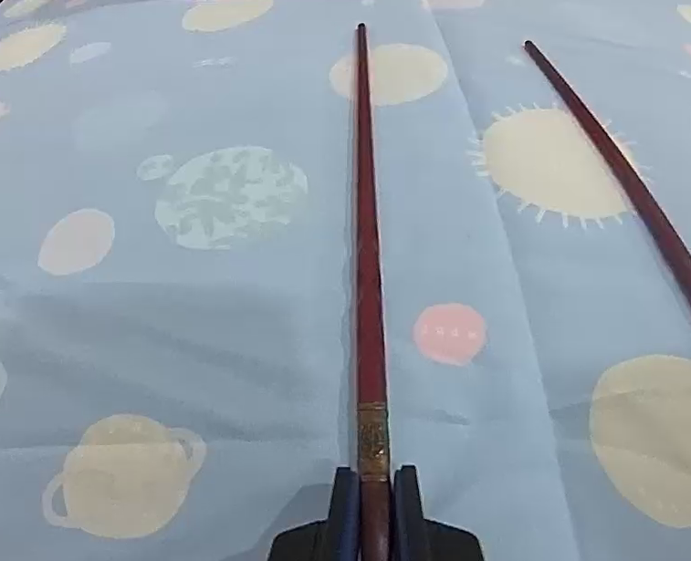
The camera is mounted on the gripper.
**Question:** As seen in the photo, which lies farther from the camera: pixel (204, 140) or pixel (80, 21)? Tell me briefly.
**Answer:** Out of pixel (204, 140) and pixel (80, 21), the one further from the camera is pixel (80, 21).

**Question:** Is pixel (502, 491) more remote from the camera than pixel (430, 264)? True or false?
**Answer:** False

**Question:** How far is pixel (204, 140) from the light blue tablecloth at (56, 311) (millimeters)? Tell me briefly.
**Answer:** The real-world distance between pixel (204, 140) and the light blue tablecloth at (56, 311) is approximately 86 millimeters.

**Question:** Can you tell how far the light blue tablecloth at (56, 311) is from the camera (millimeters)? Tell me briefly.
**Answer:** The camera sees the light blue tablecloth at (56, 311) at a depth of 159 millimeters.

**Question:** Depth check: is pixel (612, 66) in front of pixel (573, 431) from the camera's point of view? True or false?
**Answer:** False

